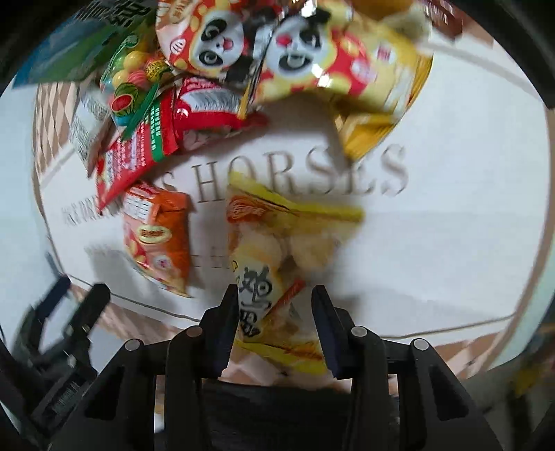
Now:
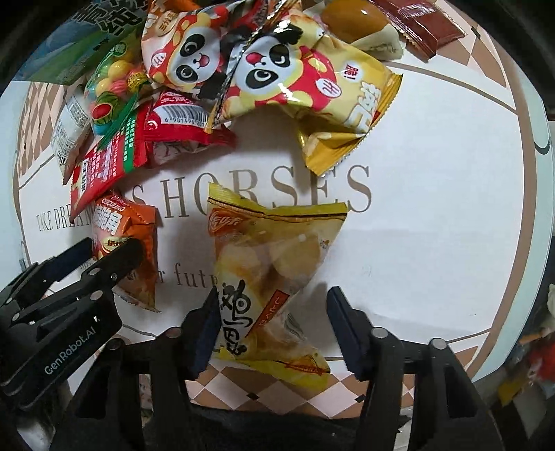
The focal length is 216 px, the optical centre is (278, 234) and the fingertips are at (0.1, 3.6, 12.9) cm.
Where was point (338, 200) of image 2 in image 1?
[374, 181]
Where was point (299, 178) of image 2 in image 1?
[337, 160]
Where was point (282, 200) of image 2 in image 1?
[318, 183]
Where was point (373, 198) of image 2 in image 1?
[410, 178]
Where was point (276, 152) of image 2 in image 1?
[311, 134]
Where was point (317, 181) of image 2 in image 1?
[353, 164]
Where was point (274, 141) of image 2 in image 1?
[309, 124]
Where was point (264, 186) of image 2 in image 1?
[299, 169]
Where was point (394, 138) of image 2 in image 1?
[428, 120]
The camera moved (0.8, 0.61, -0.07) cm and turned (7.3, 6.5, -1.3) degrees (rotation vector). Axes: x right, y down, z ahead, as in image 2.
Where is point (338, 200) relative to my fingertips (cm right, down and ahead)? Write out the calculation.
In image 1: (374, 181)
Lens distortion: too large to triangulate
Estimated depth ≈ 13.1 cm
Right of the camera ≈ 3.7 cm
Down from the camera ≈ -2.2 cm
From the fingertips = (right, down, depth) − fingertips = (3.7, -2.2, 13.1) − (0.1, 3.6, 12.9) = (3.6, -5.8, 0.2) cm
Between the fingers? no
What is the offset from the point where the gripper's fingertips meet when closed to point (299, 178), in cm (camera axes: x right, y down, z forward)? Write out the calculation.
In image 1: (337, 160)
Lens distortion: too large to triangulate
Estimated depth ≈ 13.1 cm
Right of the camera = (x − centre x) × depth / focal length = (299 − 278) × 13.1 / 216 = 1.3 cm
Down from the camera = (y − centre y) × depth / focal length = (178 − 234) × 13.1 / 216 = -3.4 cm
From the fingertips = (right, down, depth) − fingertips = (1.3, -3.4, 13.1) − (0.1, 3.6, 12.9) = (1.2, -7.0, 0.2) cm
Between the fingers? no
